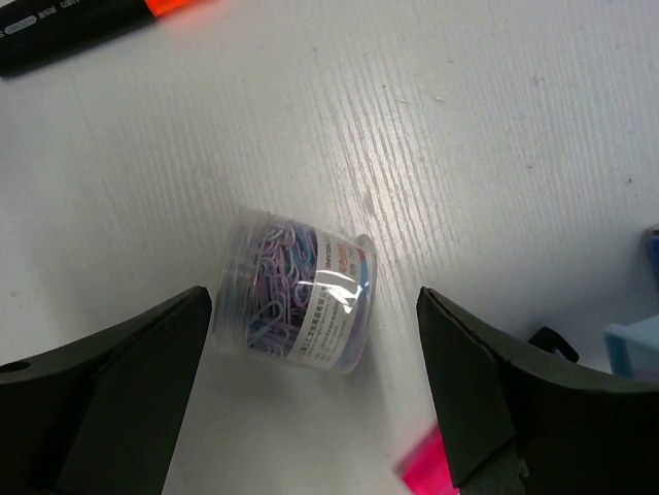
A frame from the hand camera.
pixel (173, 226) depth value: 18.9 cm
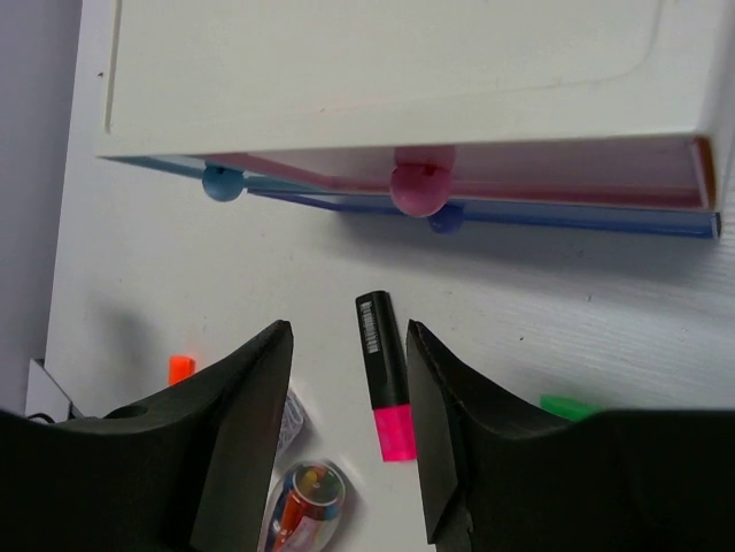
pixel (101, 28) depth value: 63.0 cm
